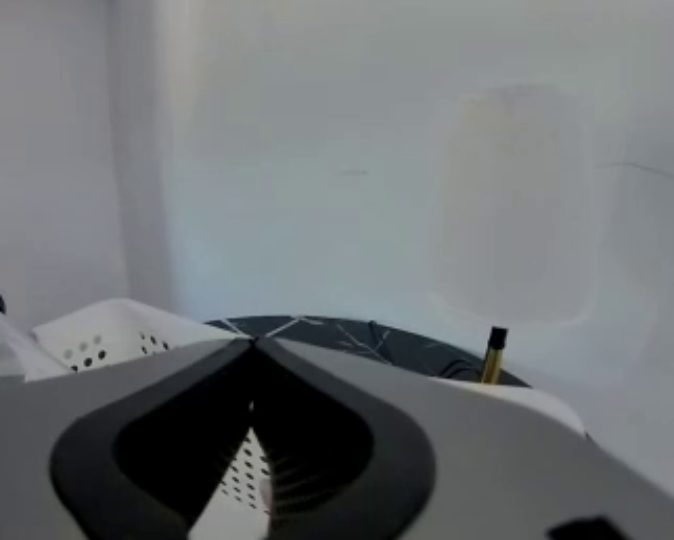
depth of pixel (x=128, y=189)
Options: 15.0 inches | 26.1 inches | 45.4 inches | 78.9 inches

45.4 inches

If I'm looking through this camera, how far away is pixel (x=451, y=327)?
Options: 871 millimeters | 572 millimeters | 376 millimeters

572 millimeters

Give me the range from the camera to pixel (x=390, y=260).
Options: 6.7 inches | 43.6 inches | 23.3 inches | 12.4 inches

23.3 inches

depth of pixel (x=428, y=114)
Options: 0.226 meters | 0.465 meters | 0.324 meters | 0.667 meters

0.465 meters

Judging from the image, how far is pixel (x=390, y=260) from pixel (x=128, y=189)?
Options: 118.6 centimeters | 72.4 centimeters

118.6 centimeters

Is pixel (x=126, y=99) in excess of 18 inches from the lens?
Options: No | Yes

Yes

